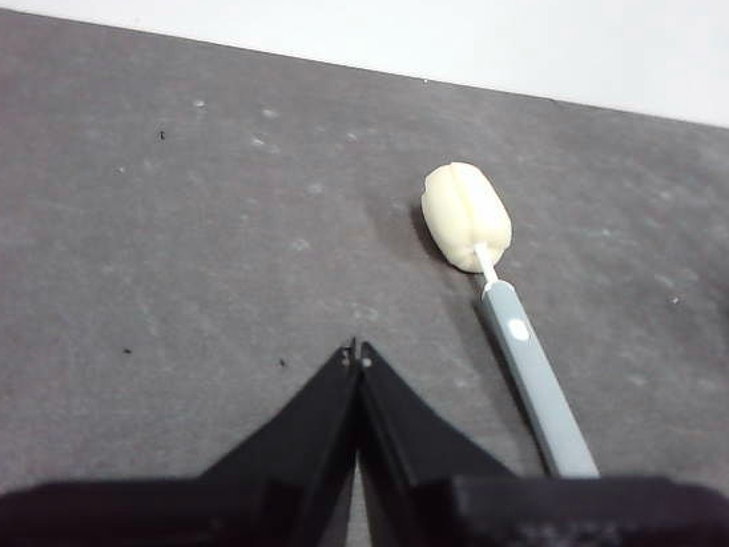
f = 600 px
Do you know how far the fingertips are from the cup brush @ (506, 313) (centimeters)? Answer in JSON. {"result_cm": 22.4}
